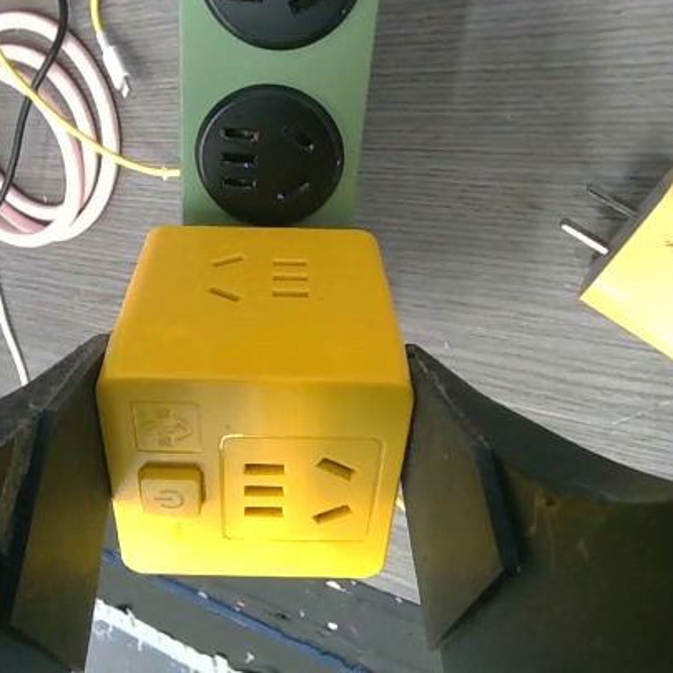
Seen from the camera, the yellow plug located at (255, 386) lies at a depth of 11.6 centimetres.
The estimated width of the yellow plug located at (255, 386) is 5.6 centimetres.
